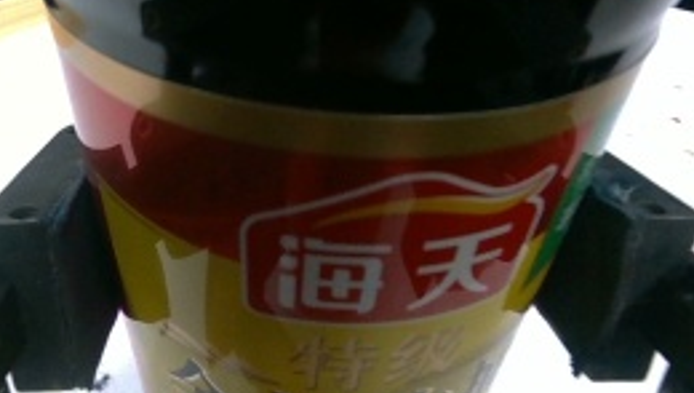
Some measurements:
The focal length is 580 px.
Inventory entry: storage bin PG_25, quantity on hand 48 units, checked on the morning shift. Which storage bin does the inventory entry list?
PG_25

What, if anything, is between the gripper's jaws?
The black jaws are on either side of a labelled bottle and appear to be gripping it.

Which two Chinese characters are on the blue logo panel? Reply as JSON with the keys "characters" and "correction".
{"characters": "海天", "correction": "The logo panel is red, not blue."}

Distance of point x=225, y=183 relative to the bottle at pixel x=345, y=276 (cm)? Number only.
1.7

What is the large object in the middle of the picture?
A dark bottle with a printed label

